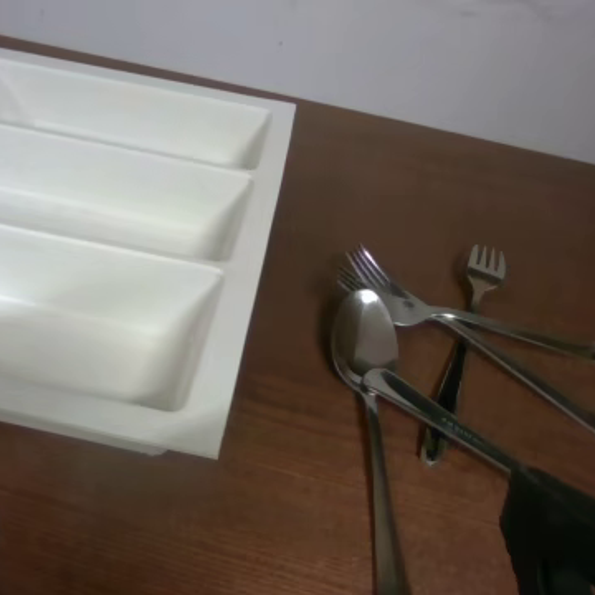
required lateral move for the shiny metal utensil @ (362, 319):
right
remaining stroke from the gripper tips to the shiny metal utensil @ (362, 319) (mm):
195
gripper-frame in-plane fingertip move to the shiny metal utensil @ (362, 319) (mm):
right by 66, then down by 65
